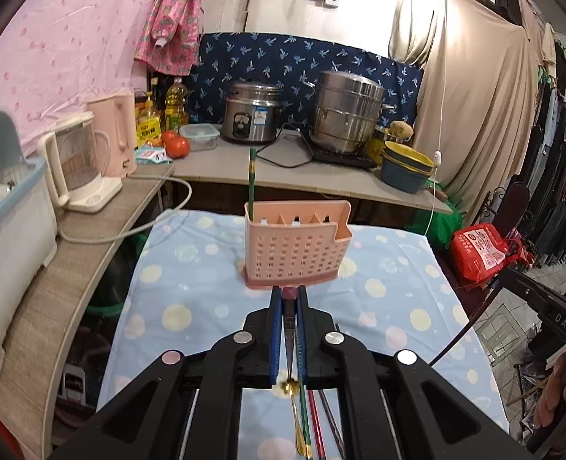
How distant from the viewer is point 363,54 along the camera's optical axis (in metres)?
0.888

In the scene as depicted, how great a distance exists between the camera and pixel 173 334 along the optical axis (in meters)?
0.315

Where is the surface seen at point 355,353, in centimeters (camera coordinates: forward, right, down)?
(6.3, 2.2, 3.8)

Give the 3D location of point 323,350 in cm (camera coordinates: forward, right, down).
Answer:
(7.0, 1.3, 4.1)

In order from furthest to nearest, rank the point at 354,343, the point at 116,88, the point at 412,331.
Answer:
the point at 116,88 → the point at 412,331 → the point at 354,343

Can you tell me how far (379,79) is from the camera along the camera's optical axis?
37.94 inches

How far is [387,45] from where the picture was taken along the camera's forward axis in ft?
3.062

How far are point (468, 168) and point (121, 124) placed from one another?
162.8 centimetres

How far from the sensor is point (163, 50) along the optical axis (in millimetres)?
749

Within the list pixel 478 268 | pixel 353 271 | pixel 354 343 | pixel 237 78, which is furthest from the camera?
pixel 237 78

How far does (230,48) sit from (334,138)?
0.699 meters

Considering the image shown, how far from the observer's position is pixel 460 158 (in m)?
1.022

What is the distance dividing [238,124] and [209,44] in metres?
0.530

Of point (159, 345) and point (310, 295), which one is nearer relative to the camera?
point (159, 345)

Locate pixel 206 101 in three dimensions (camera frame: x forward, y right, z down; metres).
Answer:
(1.065, -0.408, -0.684)

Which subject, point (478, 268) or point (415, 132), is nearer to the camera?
point (478, 268)

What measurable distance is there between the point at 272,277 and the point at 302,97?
3.345ft

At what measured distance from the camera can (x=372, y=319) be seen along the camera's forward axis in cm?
38.5

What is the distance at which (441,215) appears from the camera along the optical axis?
91.4cm

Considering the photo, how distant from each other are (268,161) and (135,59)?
2.483ft

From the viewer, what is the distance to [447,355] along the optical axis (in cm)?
31.9

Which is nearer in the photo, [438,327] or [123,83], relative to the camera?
[438,327]

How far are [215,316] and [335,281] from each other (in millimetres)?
238
